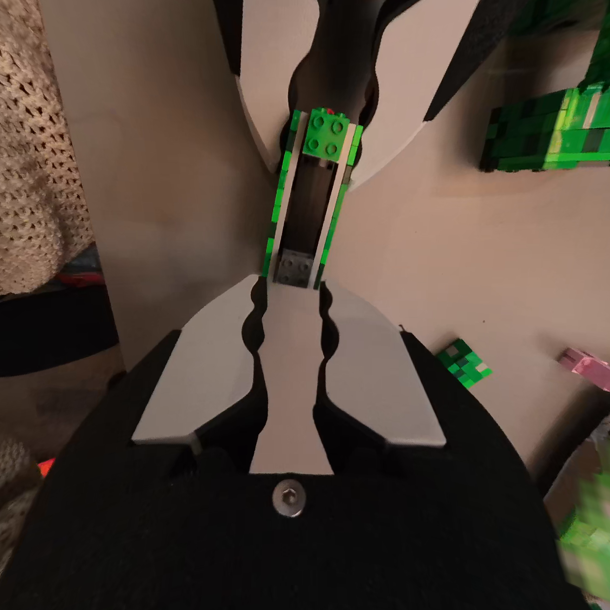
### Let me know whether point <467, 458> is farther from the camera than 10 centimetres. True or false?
False

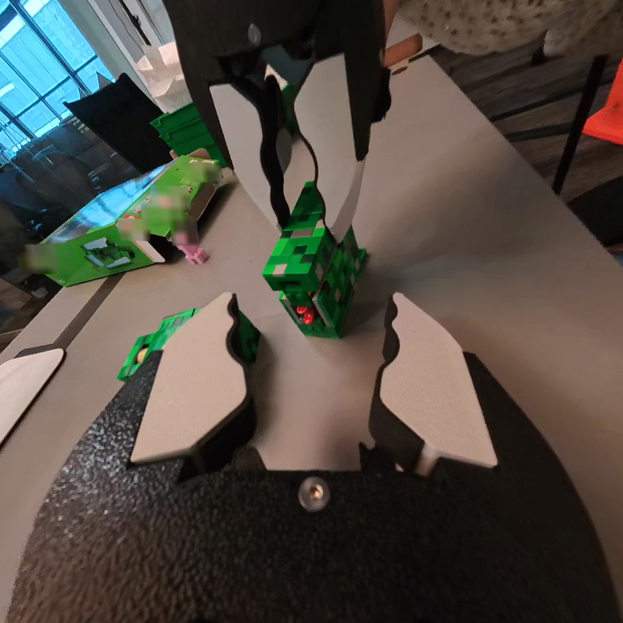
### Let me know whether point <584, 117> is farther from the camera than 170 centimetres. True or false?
False

